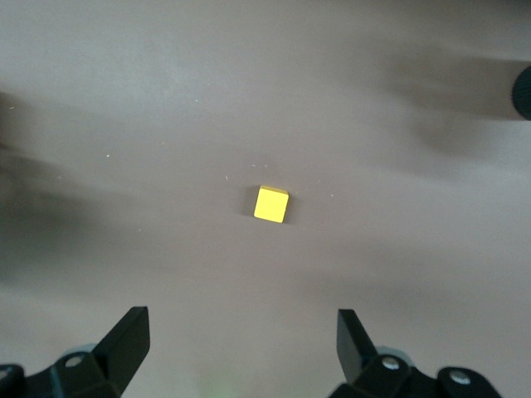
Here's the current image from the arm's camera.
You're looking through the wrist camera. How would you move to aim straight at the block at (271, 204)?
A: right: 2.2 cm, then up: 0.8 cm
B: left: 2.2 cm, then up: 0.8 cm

A

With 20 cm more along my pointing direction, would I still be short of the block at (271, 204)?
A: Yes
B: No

A

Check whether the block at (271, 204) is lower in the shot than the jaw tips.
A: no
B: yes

A

